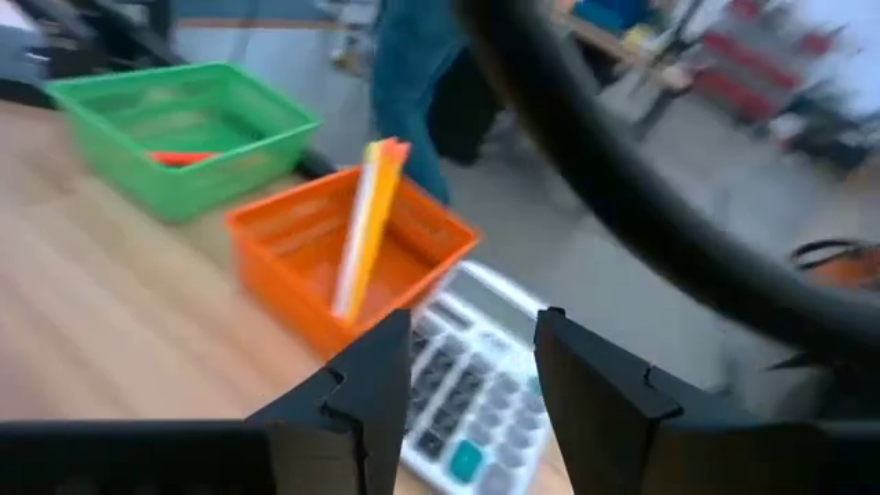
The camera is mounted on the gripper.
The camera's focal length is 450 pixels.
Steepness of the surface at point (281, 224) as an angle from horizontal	82°
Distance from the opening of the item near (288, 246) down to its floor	0.056 meters
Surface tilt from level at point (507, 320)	34°
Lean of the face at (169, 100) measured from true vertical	8°
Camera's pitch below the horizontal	34°
